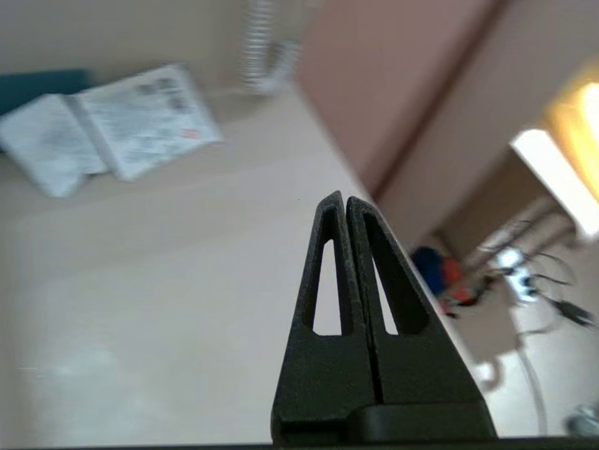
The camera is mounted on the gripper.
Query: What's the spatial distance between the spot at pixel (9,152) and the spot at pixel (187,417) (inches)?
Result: roughly 12.4 inches
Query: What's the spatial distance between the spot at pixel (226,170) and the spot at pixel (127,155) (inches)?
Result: roughly 4.1 inches
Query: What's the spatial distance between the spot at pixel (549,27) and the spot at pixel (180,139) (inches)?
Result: roughly 22.2 inches
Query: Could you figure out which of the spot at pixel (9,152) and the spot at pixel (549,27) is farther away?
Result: the spot at pixel (549,27)
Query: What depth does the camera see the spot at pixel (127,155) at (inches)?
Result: roughly 17.0 inches
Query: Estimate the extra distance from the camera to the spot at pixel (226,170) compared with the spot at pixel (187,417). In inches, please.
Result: roughly 5.5 inches
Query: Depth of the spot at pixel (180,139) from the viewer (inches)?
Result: roughly 18.1 inches
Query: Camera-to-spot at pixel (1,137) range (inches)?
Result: roughly 15.2 inches
